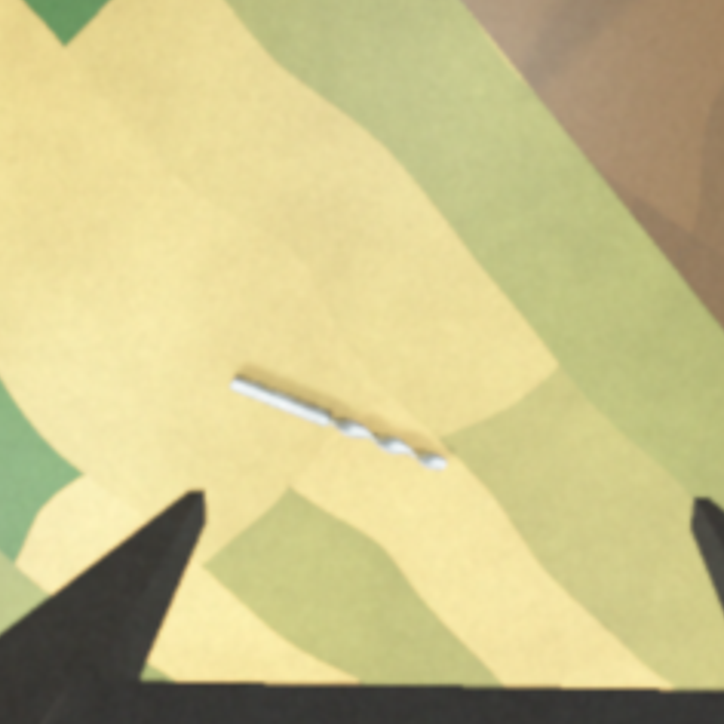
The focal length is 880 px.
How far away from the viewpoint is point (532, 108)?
0.22m

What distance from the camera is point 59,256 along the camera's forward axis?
0.25m

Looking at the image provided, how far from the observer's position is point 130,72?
0.22 m

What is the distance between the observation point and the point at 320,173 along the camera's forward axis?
0.752 feet

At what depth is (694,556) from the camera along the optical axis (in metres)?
0.27
